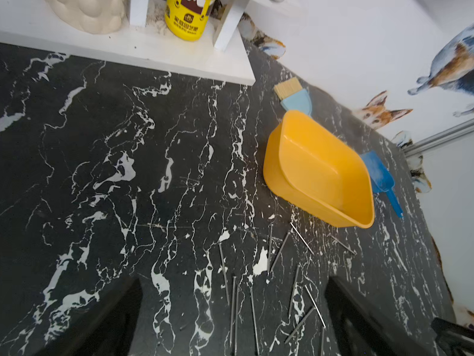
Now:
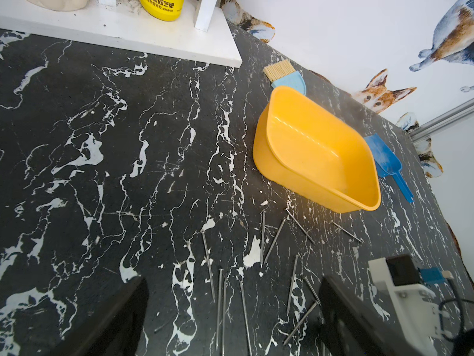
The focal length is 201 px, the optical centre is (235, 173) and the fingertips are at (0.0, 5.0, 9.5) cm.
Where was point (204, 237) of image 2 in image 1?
[221, 247]
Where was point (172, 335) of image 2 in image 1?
[194, 333]
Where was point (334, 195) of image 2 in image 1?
[333, 213]
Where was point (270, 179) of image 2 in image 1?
[277, 195]
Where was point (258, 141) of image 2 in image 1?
[268, 159]
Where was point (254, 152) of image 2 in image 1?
[264, 169]
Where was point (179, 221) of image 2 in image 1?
[200, 233]
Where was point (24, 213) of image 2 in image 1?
[72, 224]
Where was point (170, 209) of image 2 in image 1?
[191, 222]
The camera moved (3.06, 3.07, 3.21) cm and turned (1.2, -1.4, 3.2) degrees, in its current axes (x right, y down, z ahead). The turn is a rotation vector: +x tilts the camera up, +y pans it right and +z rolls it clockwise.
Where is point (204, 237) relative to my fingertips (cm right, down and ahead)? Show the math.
Same point in image 1: (221, 247)
Lens distortion: small
Without the rotation = (221, 247) rotated by (-1.2, 1.4, -3.2) degrees = (230, 252)
Shift in x = 230 - 204 = 26 px
Pixels from centre = 230 - 235 = -5 px
Depth = (focal length · move right - pixels from centre · move ahead) / shift = (201 · 3.06 - (-5) · 3.21) / 26 = (615.06 - (-16.05)) / 26 = 631.11 / 26 = 24.3 cm
Right of the camera ≈ -3.7 cm
Down from the camera ≈ 7.2 cm
From the fingertips = (right, down, depth) - fingertips = (-3.7, 7.2, 24.3) - (0.0, 5.0, 9.5) = (-3.7, 2.2, 14.8) cm
Would closing now pinch that exact spot? no
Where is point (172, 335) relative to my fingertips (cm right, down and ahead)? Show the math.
Same point in image 1: (194, 333)
Lens distortion: small
Without the rotation = (194, 333) rotated by (-1.2, 1.4, -3.2) degrees = (208, 341)
Shift in x = 208 - 172 = 36 px
Pixels from centre = 208 - 235 = -27 px
Depth = (focal length · move right - pixels from centre · move ahead) / shift = (201 · 3.06 - (-27) · 3.21) / 36 = (615.06 - (-86.67)) / 36 = 701.73 / 36 = 19.5 cm
Right of the camera ≈ -6.1 cm
Down from the camera ≈ 14.8 cm
From the fingertips = (right, down, depth) - fingertips = (-6.1, 14.8, 19.5) - (0.0, 5.0, 9.5) = (-6.1, 9.8, 10.0) cm
Would closing now pinch that exact spot? no
